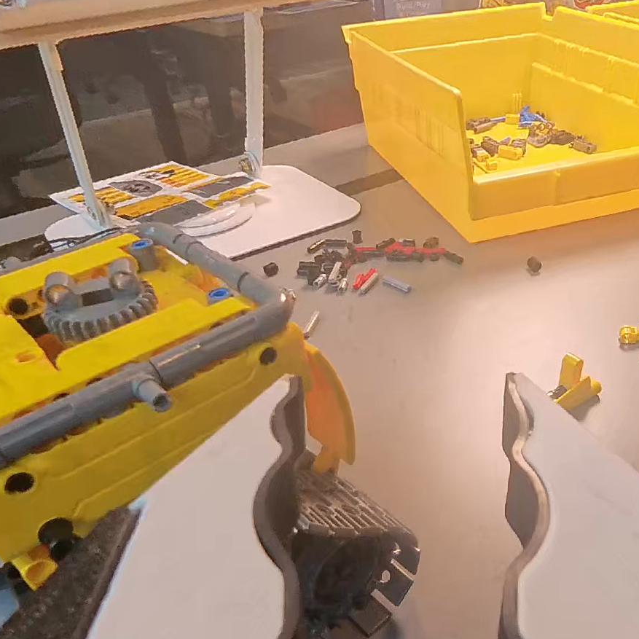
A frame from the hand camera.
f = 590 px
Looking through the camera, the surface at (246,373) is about 0.164 m away.
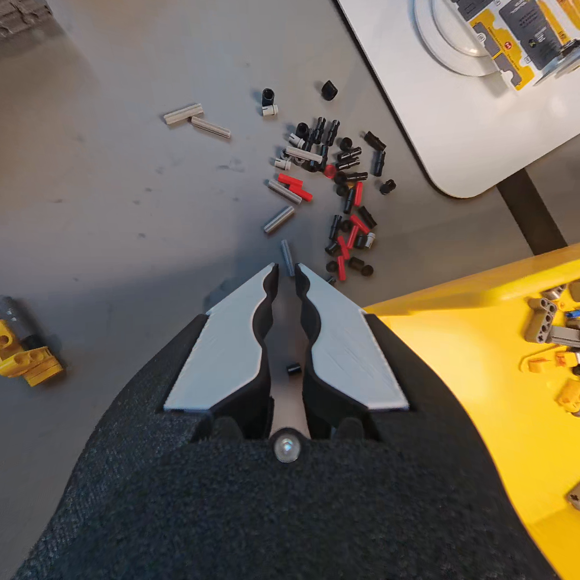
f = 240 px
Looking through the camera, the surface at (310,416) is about 0.156 m away.
